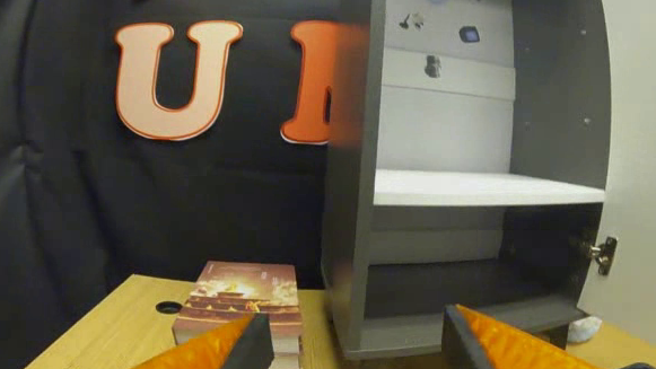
Is the grey cabinet seen at [351, 193] set back farther from the camera than pixel [419, 277]?

No

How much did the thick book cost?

I can't tell from the photo.

How far is the grey cabinet seen at [351, 193] from pixel [419, 277] (cm)?

About 29.4 centimetres

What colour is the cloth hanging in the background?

Black.

distance pixel [448, 88] and pixel [267, 69]
Answer in cm.

About 39.8 centimetres

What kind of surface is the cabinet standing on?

A light wooden tabletop.

